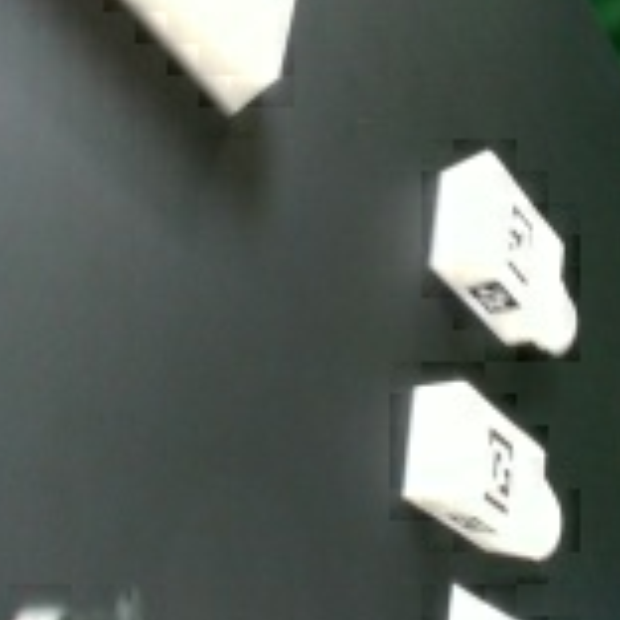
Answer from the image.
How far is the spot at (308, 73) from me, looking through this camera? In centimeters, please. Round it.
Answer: 27 centimeters
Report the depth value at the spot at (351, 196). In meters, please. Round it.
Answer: 0.28 meters
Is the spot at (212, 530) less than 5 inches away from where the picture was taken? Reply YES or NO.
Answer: NO
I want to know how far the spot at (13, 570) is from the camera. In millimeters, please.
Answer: 197 millimeters
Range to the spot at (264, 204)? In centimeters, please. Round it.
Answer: 26 centimeters
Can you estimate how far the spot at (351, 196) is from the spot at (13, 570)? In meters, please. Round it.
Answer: 0.16 meters
